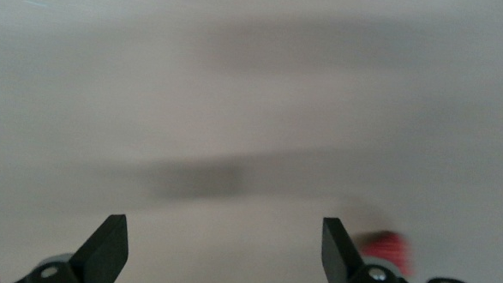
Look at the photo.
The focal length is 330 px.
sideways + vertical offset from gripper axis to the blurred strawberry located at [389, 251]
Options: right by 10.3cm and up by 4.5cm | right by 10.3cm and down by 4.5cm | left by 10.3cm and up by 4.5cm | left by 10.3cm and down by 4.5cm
right by 10.3cm and down by 4.5cm

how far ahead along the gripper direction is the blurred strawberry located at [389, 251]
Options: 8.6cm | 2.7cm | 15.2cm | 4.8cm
4.8cm

